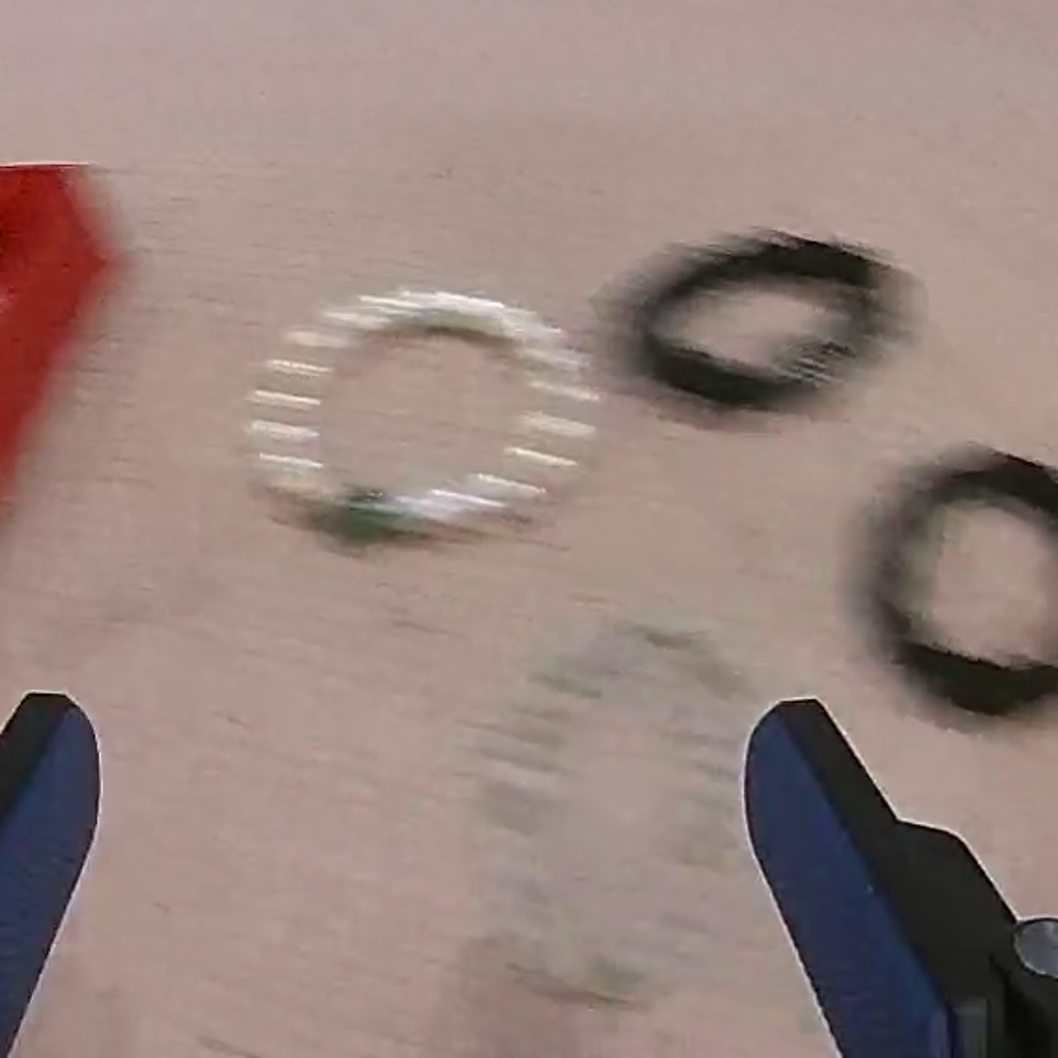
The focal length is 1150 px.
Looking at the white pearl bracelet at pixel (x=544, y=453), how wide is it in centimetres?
7.8 cm

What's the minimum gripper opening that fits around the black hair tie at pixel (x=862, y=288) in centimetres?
5.9 cm

